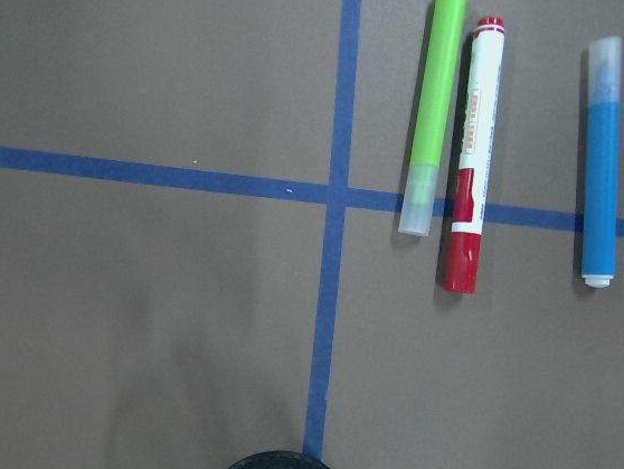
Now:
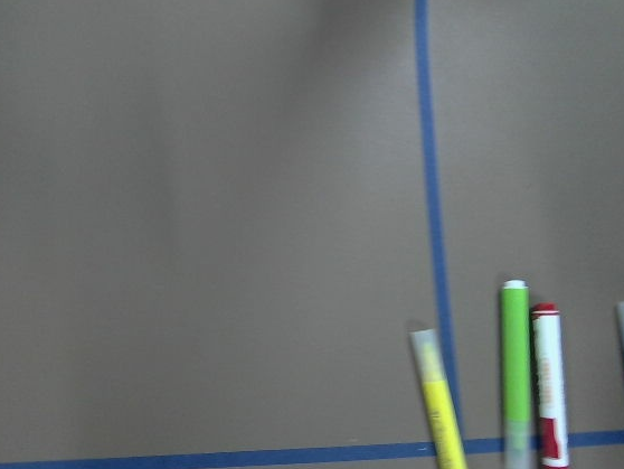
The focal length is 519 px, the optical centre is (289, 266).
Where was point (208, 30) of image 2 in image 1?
out of view
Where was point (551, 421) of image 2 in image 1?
[468, 172]
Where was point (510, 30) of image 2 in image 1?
out of view
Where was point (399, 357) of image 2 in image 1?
[278, 61]
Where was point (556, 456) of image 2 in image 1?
[468, 219]
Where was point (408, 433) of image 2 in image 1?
[276, 167]
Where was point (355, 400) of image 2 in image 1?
[207, 107]
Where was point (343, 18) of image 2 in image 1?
out of view
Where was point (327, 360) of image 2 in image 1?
[175, 47]
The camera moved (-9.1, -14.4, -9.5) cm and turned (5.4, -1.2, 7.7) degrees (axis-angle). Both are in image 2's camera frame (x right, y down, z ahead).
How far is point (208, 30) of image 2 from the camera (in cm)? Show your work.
Match in image 1: out of view, so can't triangulate
Estimated depth: about 38.4 cm
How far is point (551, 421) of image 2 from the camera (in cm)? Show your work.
Match in image 1: (468, 172)
Lens distortion: small
Corrected for the turn = (468, 172) rotated by (-5.4, 1.2, -7.7) degrees = (467, 198)
Disparity in y = 198 - 421 = -223 px
Pixels from centre = 198 - 266 = -68 px
Depth = (focal length * move down - pixels from centre * move ahead) / disparity = (519 * (-14.4) - (-68) * (-9.5)) / (-223) = (-7473.6 - 646) / (-223) = -8119.6 / (-223) = 36.4 cm
